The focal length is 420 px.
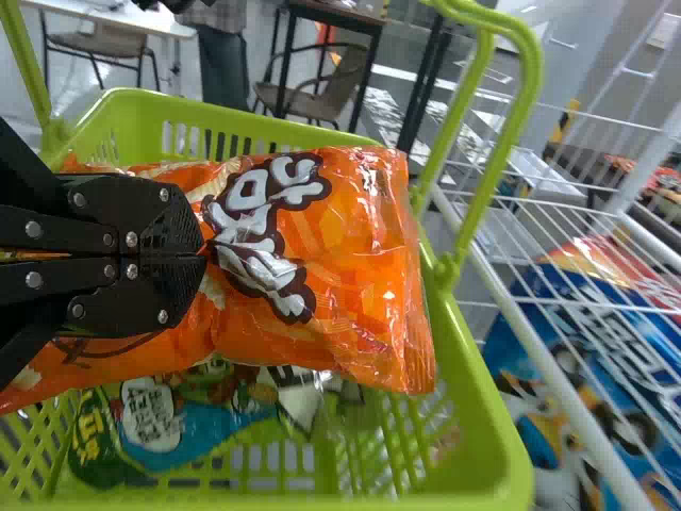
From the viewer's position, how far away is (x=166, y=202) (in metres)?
0.145

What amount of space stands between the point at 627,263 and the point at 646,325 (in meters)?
0.081

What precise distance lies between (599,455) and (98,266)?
23.9cm

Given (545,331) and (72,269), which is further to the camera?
(545,331)

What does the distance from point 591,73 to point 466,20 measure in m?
2.270

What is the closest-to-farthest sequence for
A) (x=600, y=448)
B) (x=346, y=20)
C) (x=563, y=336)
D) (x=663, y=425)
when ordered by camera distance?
(x=600, y=448), (x=663, y=425), (x=563, y=336), (x=346, y=20)

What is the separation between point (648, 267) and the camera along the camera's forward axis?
412mm

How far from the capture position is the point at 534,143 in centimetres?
240.7

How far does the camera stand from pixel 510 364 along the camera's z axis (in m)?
0.448

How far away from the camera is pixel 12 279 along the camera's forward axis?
9.1cm

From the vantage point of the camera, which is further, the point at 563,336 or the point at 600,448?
the point at 563,336

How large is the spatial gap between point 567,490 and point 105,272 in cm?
41.5

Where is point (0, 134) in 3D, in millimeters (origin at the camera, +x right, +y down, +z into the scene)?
(-77, -27, 93)

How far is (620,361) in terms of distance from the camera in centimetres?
36.1

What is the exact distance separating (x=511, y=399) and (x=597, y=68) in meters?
2.095

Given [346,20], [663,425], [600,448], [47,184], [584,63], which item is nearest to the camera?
[47,184]

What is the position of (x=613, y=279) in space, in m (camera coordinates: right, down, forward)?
(0.263, 0.026, 0.408)

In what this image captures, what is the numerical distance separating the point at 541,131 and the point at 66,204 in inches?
103.40

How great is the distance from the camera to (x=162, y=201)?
0.143m

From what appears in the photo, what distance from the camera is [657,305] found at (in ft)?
1.244

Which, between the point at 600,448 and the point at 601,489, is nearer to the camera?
the point at 600,448

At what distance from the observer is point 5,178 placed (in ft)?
0.321

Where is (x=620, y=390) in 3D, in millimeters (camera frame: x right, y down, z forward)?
(234, 117, 353)
